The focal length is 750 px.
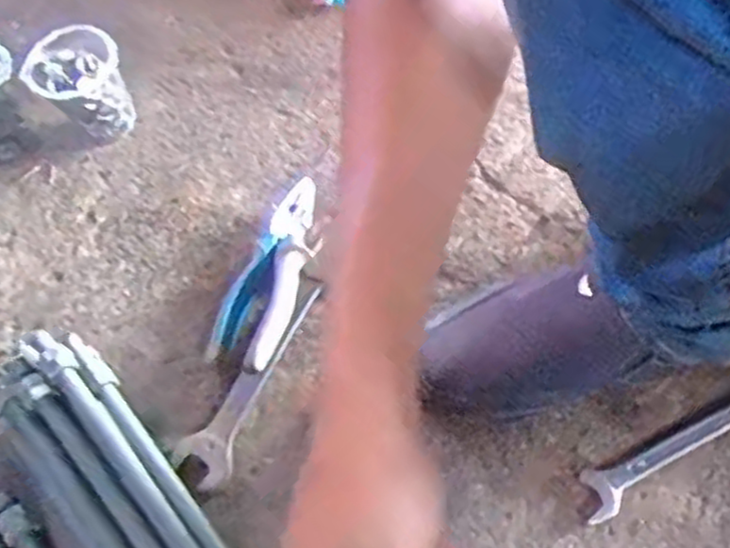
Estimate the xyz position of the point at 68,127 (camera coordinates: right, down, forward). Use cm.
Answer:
(-25.9, -12.8, 68.1)

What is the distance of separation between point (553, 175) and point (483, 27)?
31.2 centimetres

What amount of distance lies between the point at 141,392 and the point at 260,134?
26.2cm

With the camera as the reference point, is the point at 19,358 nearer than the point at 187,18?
Yes

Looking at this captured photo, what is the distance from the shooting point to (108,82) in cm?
62.8

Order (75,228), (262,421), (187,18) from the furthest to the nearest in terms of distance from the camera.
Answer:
(187,18) > (75,228) > (262,421)

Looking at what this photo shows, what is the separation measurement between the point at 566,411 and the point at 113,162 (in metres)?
0.44

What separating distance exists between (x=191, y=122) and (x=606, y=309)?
1.366 ft

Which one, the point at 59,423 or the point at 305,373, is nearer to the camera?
the point at 59,423

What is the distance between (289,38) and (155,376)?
382mm

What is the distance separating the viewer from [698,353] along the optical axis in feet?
1.45

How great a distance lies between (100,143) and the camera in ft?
2.26

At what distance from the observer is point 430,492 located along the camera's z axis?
0.994ft

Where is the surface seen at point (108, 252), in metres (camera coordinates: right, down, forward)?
(-0.204, -0.017, 0.620)

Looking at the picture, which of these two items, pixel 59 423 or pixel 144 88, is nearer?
pixel 59 423

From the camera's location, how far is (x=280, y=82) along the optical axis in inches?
28.81

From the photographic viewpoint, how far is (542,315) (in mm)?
503

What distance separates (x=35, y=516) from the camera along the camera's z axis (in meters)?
0.48

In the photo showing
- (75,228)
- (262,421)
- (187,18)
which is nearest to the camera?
(262,421)

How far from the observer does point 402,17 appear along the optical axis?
1.114ft

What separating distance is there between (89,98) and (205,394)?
0.877 ft

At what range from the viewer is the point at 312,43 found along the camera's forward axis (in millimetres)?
756

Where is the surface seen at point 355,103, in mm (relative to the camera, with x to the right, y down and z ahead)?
(-4, -76, 336)
